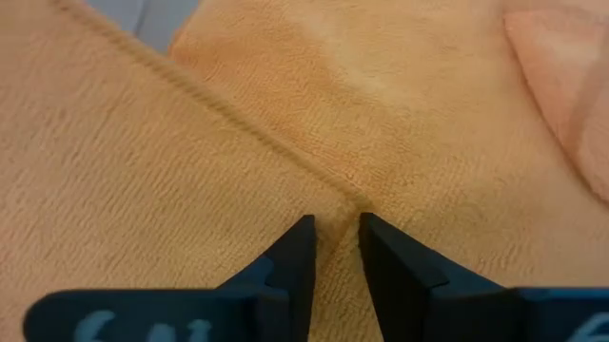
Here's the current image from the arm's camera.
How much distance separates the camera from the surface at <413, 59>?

4.6 in.

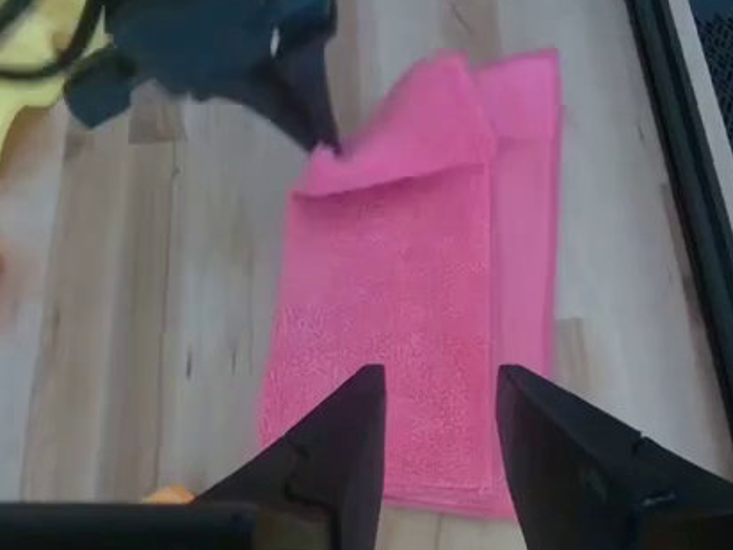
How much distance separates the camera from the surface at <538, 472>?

3.2 in.

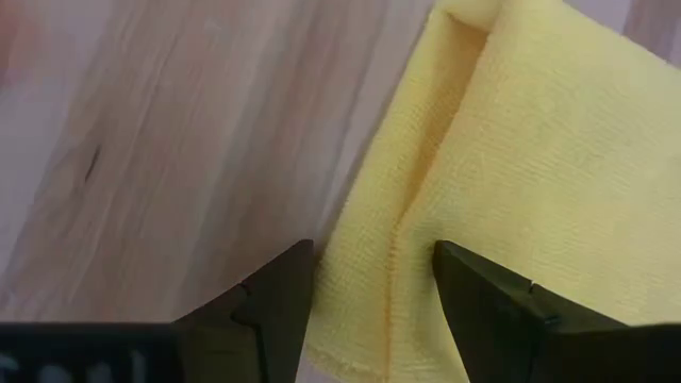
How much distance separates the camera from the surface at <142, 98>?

3.8 in.

